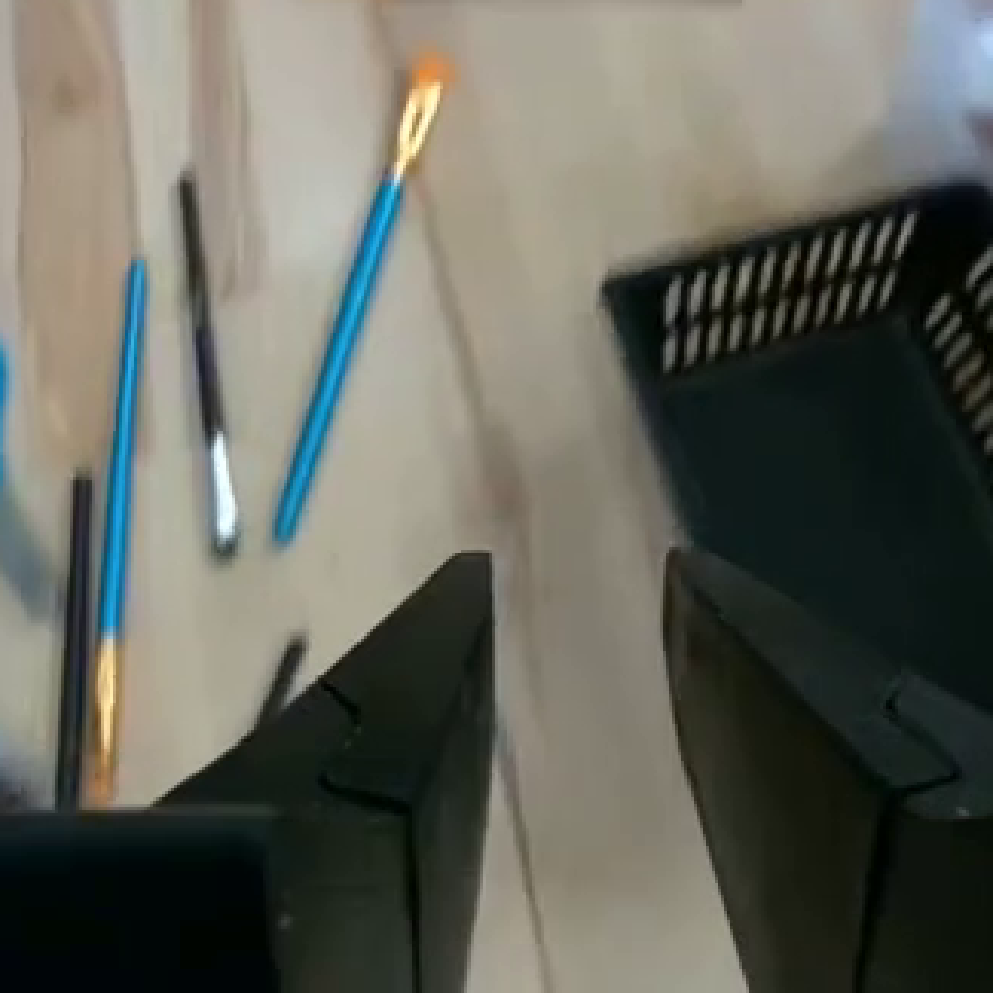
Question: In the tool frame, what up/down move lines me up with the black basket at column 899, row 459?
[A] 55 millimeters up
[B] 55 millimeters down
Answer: B

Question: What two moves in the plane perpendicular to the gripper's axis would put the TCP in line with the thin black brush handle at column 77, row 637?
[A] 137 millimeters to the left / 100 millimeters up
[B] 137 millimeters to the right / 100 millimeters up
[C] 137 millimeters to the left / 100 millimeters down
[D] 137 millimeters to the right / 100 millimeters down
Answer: C

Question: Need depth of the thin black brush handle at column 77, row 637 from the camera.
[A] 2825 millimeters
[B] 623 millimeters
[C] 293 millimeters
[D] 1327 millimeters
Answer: C

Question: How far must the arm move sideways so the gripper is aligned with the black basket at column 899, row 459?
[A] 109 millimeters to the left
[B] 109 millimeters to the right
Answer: B

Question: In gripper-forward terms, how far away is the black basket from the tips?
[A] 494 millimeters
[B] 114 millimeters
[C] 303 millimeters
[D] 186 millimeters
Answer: D

